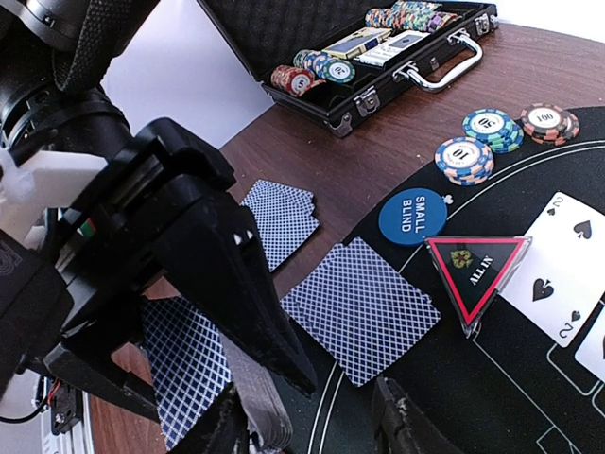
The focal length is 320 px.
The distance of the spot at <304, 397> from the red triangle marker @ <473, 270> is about 12.1 cm.
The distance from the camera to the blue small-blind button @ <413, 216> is 21.1 cm.
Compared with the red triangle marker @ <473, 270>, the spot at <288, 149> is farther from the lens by 19.0 cm.
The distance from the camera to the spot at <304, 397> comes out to 17.1 cm.
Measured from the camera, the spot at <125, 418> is 22.1 cm away.
